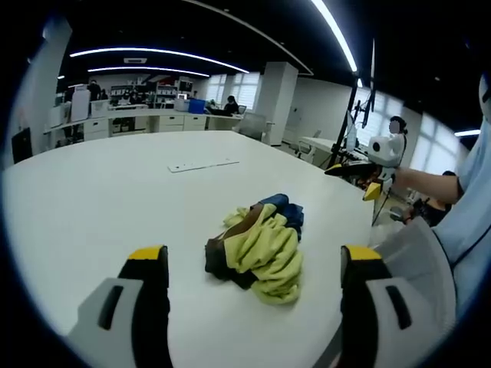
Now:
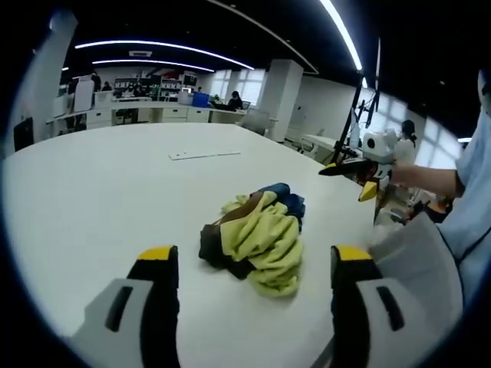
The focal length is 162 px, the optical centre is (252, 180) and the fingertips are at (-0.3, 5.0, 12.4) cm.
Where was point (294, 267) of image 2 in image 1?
[294, 277]
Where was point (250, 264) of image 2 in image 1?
[253, 275]
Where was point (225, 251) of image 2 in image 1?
[229, 264]
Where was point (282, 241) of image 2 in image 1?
[283, 253]
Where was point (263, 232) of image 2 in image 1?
[264, 246]
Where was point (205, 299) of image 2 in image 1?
[212, 309]
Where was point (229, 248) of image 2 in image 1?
[233, 261]
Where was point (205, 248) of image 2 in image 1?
[210, 262]
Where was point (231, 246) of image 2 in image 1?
[235, 259]
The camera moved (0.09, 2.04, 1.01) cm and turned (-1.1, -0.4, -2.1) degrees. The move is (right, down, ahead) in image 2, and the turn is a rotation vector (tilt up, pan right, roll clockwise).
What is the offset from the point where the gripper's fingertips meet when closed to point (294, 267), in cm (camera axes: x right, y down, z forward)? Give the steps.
In image 1: (294, 277)
Lens distortion: too large to triangulate
Estimated depth ≈ 18.4 cm
Right of the camera ≈ 5.4 cm
Down from the camera ≈ 11.2 cm
From the fingertips = (right, down, depth) - fingertips = (5.4, 11.2, 18.4) - (-0.3, 5.0, 12.4) = (5.7, 6.2, 6.0) cm
Between the fingers? no
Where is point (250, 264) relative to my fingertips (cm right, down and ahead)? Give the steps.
In image 1: (253, 275)
Lens distortion: too large to triangulate
Estimated depth ≈ 20.4 cm
Right of the camera ≈ -0.3 cm
Down from the camera ≈ 11.7 cm
From the fingertips = (right, down, depth) - fingertips = (-0.3, 11.7, 20.4) - (-0.3, 5.0, 12.4) = (0.0, 6.7, 8.0) cm
Between the fingers? no
